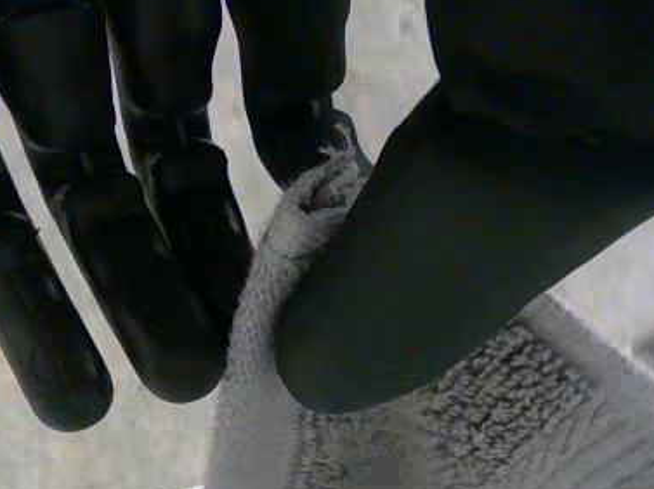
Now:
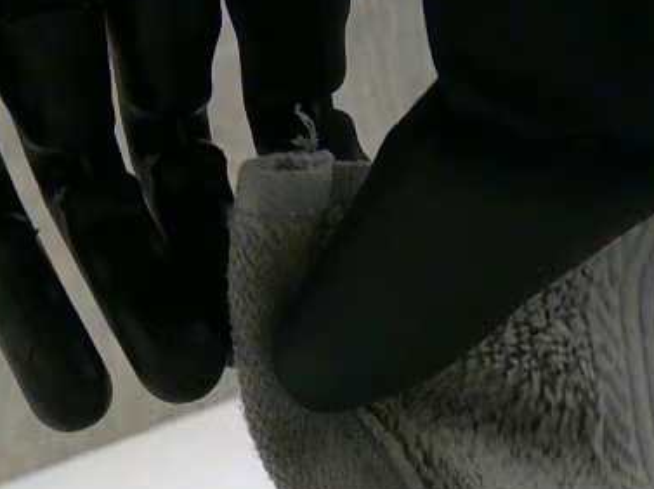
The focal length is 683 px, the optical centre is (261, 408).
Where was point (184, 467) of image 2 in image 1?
out of view
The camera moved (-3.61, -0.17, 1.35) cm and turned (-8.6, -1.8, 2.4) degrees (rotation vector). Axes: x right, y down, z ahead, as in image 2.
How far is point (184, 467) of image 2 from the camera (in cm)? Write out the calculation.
In image 1: out of view, so can't triangulate
Depth ≈ 50.9 cm
